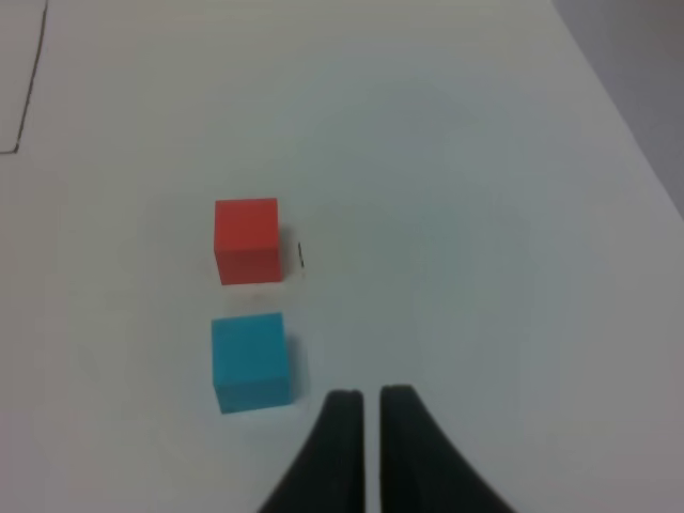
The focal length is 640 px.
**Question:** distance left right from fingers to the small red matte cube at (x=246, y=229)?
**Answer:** 6.1 centimeters left

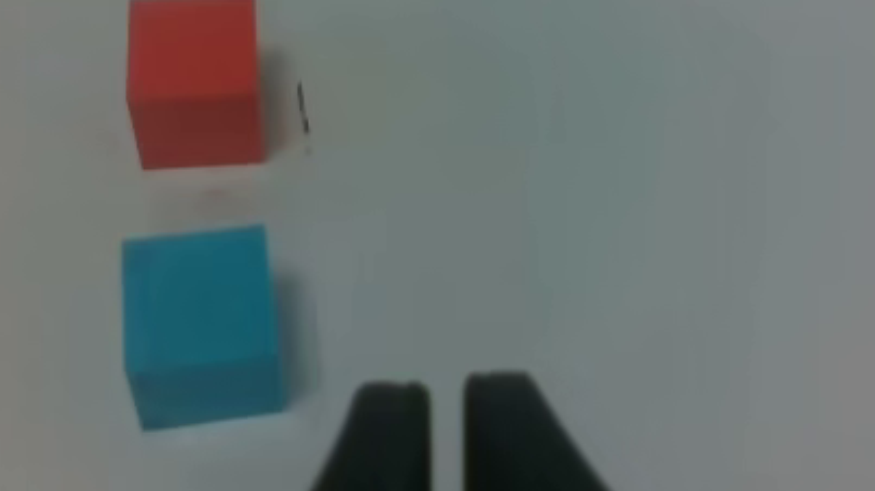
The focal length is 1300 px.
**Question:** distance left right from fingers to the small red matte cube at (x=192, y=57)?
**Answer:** 6.1 centimeters left

